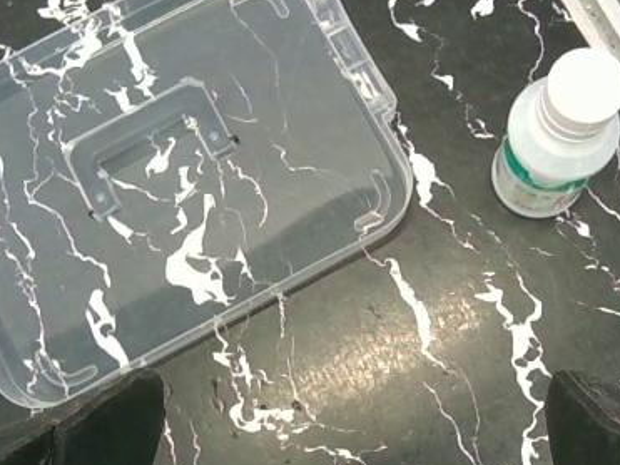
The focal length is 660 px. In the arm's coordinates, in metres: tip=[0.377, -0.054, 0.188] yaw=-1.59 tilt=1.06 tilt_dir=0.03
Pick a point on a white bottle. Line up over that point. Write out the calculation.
White bottle: pixel (564, 129)
Spot straight below the gripper: (390, 403)
Gap right in the image: about 0.069 m
Gap up in the image: about 0.098 m
Image right, in the arm's axes = (cos(yaw), sin(yaw)) = (cos(-1.59), sin(-1.59)) = (-0.019, -1.000)
Image up, in the arm's axes = (-sin(yaw), cos(yaw)) = (1.000, -0.019)
Move = gap right * image right + gap up * image up = 0.069 * (-0.019, -1.000) + 0.098 * (1.000, -0.019) = (0.097, -0.071) m
Goal = tip + move = (0.377, -0.054) + (0.097, -0.071) = (0.474, -0.125) m
Distance to move = sqrt(0.097^2 + (-0.071)^2) = 0.120 m
Lined up already (within 0.02 m)? 0.120 >= 0.02, so no
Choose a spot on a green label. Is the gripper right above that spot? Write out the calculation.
Green label: pixel (515, 166)
Spot straight below the gripper: (390, 403)
Gap right in the image: about 0.056 m
Gap up in the image: about 0.099 m
Image right, in the arm's axes = (cos(yaw), sin(yaw)) = (cos(-1.59), sin(-1.59)) = (-0.019, -1.000)
Image up, in the arm's axes = (-sin(yaw), cos(yaw)) = (1.000, -0.019)
Move = gap right * image right + gap up * image up = 0.056 * (-0.019, -1.000) + 0.099 * (1.000, -0.019) = (0.098, -0.058) m
Goal = tip + move = (0.377, -0.054) + (0.098, -0.058) = (0.475, -0.112) m
Distance to move = sqrt(0.098^2 + (-0.058)^2) = 0.114 m
Lined up (within 0.02 m)? 0.114 >= 0.02, so no
